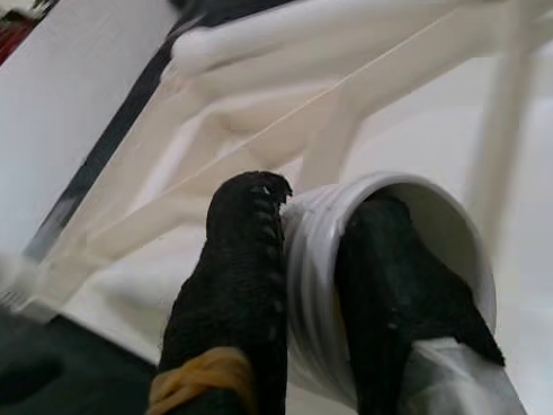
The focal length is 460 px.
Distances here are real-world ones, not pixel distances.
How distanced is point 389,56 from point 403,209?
0.22m

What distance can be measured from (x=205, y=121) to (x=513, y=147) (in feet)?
0.91

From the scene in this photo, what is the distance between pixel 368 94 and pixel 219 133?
17.4 cm

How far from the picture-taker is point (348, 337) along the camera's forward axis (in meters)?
0.07

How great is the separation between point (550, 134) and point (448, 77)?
0.07 metres

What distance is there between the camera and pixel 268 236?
0.07 metres

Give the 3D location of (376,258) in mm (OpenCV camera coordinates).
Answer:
(14, 7, 67)

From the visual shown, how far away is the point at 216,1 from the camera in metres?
0.77

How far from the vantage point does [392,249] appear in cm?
6.7

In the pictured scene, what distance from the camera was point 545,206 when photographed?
193 mm

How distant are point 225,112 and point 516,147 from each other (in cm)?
25.5

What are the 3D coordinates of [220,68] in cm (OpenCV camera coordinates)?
(-5.3, -12.8, 41.2)

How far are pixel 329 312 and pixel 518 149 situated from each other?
0.18m

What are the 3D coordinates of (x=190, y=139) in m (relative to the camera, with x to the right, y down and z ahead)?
(-0.083, -0.065, 0.431)

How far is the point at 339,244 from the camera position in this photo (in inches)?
2.99

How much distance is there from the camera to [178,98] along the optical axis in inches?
17.95

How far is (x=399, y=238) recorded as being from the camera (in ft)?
0.23

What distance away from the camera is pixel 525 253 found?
7.36 inches
